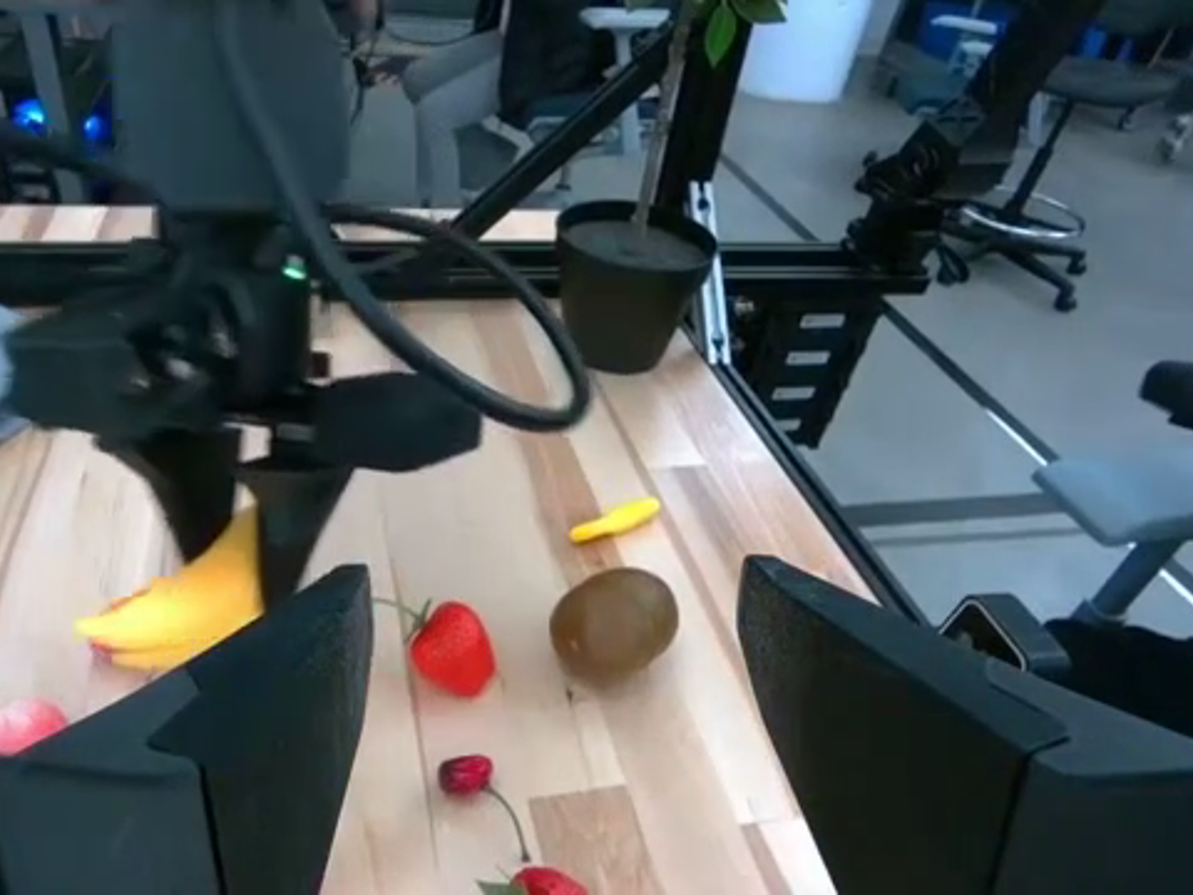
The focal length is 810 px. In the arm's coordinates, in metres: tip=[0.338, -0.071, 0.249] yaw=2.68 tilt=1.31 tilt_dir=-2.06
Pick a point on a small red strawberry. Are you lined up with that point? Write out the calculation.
Small red strawberry: pixel (451, 645)
Where the gripper would land if lowered straight down: below the picture
Gap right in the picture: about -0.001 m
Gap up in the picture: about 0.182 m
Picture right, in the arm's axes = (cos(yaw), sin(yaw)) = (cos(2.68), sin(2.68)) = (-0.895, 0.445)
Picture up, in the arm's axes = (-sin(yaw), cos(yaw)) = (-0.445, -0.895)
Move = gap right * picture right + gap up * picture up = -0.001 * (-0.895, 0.445) + 0.182 * (-0.445, -0.895) = (-0.080, -0.163) m
Target = tip + move = (0.338, -0.071) + (-0.080, -0.163) = (0.258, -0.234) m
Distance to move = sqrt((-0.080)^2 + (-0.163)^2) = 0.182 m
Lined up (within 0.02 m)? 0.182 >= 0.02, so no
